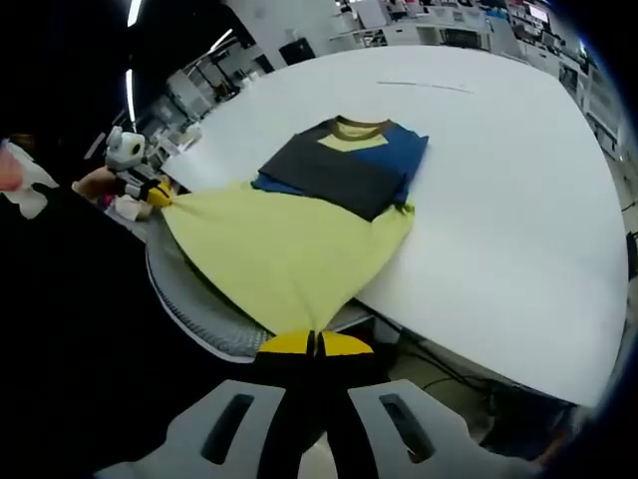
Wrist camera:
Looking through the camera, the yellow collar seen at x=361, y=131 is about 0.380 meters away.
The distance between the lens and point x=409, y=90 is 0.418 meters.
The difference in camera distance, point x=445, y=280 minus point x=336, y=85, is -0.394 meters.
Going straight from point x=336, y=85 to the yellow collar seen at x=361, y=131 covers 0.390 meters.
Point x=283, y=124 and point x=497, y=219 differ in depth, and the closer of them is point x=497, y=219.
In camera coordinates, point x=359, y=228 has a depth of 0.242 meters.
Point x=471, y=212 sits 0.223 meters from the camera.
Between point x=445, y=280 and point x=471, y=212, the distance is 0.103 meters.
